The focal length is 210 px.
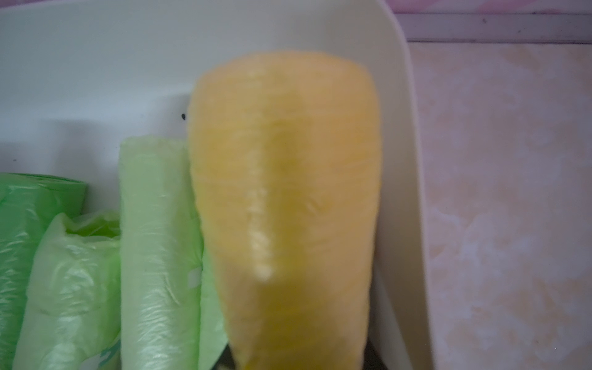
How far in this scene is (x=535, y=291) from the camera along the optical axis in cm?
14.5

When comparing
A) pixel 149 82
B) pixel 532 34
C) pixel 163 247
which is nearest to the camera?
pixel 163 247

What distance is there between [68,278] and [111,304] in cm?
2.6

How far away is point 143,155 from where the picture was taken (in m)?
0.10

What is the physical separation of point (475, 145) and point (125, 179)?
0.742 ft

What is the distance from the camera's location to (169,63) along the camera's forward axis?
0.392 ft

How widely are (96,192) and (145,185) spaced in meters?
0.10

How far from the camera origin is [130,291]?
0.342 ft

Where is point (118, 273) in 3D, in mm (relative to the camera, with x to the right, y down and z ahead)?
(-100, 47, 118)

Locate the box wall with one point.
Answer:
[400,160]

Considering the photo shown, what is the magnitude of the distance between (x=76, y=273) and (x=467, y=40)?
30.0 centimetres

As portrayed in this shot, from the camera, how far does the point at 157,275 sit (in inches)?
4.07

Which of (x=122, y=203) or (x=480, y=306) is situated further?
(x=480, y=306)

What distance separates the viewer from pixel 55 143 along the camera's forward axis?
0.16 meters

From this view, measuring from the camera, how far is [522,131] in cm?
15.0

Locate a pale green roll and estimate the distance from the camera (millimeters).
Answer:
(157, 240), 102 millimeters

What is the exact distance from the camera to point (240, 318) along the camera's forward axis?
2.51 inches

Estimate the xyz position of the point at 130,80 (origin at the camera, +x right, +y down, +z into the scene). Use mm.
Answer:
(-104, -62, 132)

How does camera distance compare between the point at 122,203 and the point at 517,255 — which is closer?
the point at 122,203
